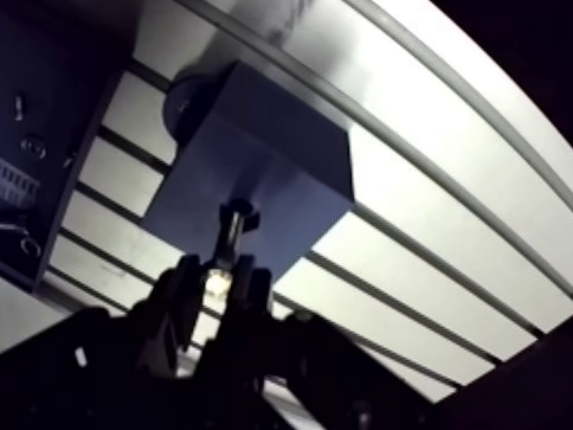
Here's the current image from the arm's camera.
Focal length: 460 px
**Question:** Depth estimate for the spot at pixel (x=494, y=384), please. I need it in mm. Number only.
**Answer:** 2064

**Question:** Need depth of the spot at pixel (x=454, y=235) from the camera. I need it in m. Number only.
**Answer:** 0.290

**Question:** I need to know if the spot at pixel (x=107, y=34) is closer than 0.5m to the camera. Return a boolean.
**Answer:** True

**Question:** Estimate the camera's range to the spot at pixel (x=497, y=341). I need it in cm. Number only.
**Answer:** 35.7

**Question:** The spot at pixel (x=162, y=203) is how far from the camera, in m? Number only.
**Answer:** 0.204

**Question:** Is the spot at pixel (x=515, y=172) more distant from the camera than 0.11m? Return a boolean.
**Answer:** True

